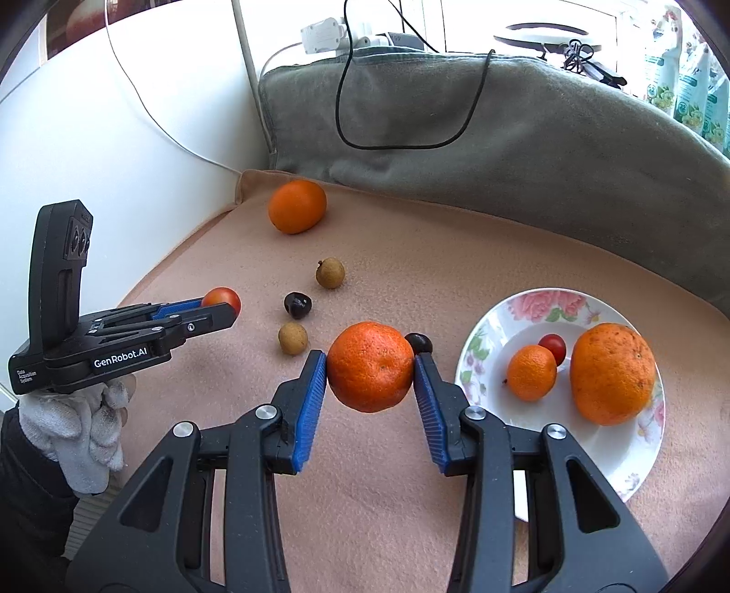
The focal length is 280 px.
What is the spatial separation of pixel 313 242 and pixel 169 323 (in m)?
0.206

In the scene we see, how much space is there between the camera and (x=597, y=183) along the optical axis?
0.607 feet

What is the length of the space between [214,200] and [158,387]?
30.4 centimetres

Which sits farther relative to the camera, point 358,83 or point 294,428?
point 358,83

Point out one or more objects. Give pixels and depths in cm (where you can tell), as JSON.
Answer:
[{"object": "flowery plate", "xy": [502, 319], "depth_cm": 18.7}, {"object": "white glove", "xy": [77, 424]}, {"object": "tiny red tomato", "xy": [552, 346], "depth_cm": 16.7}, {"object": "grey cushion", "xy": [502, 136], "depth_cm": 21.5}]

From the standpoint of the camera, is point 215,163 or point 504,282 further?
point 215,163

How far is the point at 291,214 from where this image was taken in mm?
317

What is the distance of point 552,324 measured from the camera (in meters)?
0.187

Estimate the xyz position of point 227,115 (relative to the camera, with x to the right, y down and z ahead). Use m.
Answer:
(-0.217, -0.271, 0.340)

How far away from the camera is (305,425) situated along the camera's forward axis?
76 millimetres

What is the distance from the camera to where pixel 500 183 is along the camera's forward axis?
0.798ft

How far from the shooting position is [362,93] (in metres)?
0.260

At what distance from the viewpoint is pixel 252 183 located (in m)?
0.411

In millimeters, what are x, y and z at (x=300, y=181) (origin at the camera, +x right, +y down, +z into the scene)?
(-82, -133, 326)

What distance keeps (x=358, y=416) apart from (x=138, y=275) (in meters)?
0.369

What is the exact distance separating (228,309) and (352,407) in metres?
0.121

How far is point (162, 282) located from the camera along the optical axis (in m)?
0.312

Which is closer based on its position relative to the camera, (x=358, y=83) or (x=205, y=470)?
(x=205, y=470)
